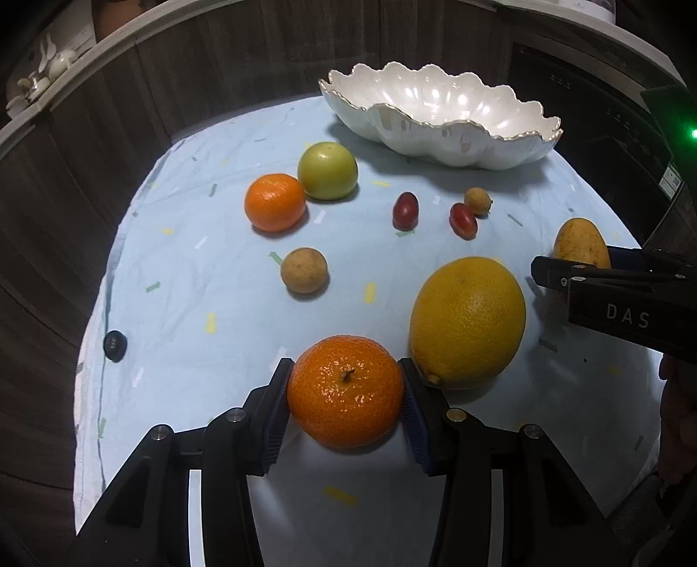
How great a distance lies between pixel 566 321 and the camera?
5.23 inches

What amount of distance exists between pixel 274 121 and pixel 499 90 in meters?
0.334

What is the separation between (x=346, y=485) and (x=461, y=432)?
66mm

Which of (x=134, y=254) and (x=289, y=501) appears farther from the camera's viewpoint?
(x=134, y=254)

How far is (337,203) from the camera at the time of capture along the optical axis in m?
0.200

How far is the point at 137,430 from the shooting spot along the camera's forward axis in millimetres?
108

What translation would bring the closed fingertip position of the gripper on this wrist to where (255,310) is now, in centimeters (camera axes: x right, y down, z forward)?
(-5.2, -2.7, 2.0)

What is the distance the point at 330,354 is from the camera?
0.095 meters

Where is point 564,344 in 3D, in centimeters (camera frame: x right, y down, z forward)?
(13.8, 3.0, 12.5)

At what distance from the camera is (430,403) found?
80 mm

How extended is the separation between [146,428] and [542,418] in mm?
223

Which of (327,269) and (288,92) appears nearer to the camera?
(327,269)

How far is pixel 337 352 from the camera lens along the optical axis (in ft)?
0.313

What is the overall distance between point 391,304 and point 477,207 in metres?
0.111

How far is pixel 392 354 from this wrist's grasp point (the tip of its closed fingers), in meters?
0.025

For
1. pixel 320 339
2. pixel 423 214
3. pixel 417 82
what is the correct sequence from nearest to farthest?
pixel 320 339, pixel 423 214, pixel 417 82

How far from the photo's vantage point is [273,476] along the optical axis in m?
0.101

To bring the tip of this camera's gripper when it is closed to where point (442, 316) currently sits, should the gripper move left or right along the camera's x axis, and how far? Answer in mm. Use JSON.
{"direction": "right", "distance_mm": 37}

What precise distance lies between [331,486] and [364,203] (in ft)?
0.616

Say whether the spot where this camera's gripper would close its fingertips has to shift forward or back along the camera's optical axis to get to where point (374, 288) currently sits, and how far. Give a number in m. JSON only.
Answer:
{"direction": "forward", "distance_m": 0.026}

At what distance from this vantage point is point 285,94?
521 millimetres

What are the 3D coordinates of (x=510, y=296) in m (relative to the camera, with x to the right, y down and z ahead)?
(0.066, 0.000, 0.092)

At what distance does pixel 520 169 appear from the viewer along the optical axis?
22.4 centimetres

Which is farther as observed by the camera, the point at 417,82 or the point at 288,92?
the point at 288,92

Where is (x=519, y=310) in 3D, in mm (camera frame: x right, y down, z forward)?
(71, 5, 92)

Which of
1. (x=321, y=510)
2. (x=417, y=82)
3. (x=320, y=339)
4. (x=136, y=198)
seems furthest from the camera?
(x=417, y=82)

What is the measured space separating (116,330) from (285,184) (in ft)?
0.530
